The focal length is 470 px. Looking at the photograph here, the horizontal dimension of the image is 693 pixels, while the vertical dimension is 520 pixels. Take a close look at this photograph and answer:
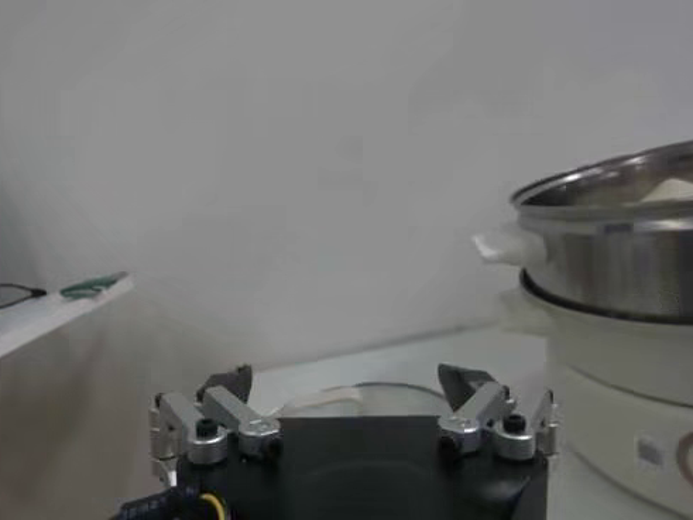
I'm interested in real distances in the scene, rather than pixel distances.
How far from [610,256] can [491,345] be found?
1.212 ft

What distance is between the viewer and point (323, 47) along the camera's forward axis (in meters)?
0.649

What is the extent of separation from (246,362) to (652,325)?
1.986 feet

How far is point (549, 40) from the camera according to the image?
623mm

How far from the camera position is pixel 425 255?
2.293ft

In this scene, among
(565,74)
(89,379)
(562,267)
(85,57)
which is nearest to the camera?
(562,267)

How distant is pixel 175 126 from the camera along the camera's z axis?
691 mm

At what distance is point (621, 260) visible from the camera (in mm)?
287

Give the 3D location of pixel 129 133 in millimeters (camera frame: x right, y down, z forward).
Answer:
(-338, -196, 701)

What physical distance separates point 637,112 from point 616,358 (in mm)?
462

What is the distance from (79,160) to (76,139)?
0.033 metres

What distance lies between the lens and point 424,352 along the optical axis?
66.8cm

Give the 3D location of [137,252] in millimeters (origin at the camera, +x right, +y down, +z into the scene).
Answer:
(-341, -13, 738)

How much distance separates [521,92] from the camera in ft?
2.098

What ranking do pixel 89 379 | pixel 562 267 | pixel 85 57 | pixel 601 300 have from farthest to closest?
pixel 89 379
pixel 85 57
pixel 562 267
pixel 601 300

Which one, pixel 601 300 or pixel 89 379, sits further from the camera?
pixel 89 379

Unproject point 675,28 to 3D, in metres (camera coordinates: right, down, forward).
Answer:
(0.417, -0.293, 0.609)

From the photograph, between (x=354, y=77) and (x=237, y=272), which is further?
(x=237, y=272)

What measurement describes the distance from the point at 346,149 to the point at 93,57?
0.410 metres

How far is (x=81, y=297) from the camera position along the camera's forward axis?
0.530m

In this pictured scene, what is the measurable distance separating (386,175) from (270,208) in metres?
0.181

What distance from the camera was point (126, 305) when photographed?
0.760 metres
